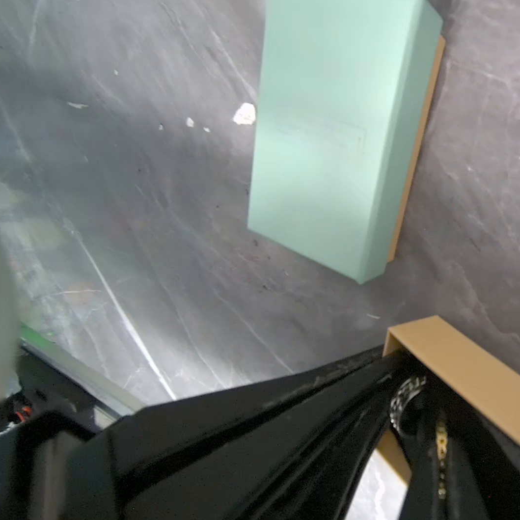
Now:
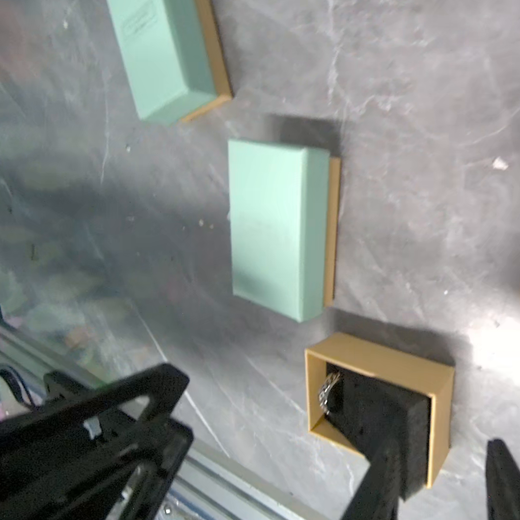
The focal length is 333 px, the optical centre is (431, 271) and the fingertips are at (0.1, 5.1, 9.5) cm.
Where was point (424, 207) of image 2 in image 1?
out of view
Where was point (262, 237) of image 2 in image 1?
[315, 144]
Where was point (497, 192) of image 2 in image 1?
out of view
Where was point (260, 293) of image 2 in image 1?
[291, 231]
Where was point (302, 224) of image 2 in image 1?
[392, 124]
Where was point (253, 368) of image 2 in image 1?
[253, 335]
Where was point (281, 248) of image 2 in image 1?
[347, 164]
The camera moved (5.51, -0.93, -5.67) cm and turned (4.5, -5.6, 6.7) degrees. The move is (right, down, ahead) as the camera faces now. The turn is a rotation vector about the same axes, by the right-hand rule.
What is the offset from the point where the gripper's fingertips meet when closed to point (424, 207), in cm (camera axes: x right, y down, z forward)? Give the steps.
Match in image 1: out of view, so can't triangulate
Depth ~ 15.9 cm
Right of the camera ~ -0.3 cm
Down from the camera ~ -2.8 cm
Offset = (right, down, depth) - fingertips = (-0.3, -2.8, 15.9) - (0.1, 5.1, 9.5) = (-0.4, -7.9, 6.4) cm
Between the fingers? no
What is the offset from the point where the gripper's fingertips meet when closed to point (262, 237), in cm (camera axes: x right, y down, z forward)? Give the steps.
Match in image 1: (315, 144)
Lens distortion: small
Corrected for the turn = (315, 144) rotated by (-4.5, 5.6, -6.7) degrees = (341, 188)
Disparity in x = 341 - 262 = 79 px
Pixels from centre = 341 - 431 = -90 px
Depth = (focal length * move right - pixels from centre * move ahead) / disparity = (333 * 5.51 - (-90) * (-5.67)) / 79 = (1834.83 - 510.3) / 79 = 1324.53 / 79 = 16.8 cm
Right of the camera = (x - centre x) * depth / focal length = (262 - 431) * 16.8 / 333 = -8.5 cm
Down from the camera = (y - centre y) * depth / focal length = (237 - 271) * 16.8 / 333 = -1.7 cm
Offset = (right, down, depth) - fingertips = (-8.5, -1.7, 16.8) - (0.1, 5.1, 9.5) = (-8.6, -6.8, 7.3) cm
Between the fingers? no
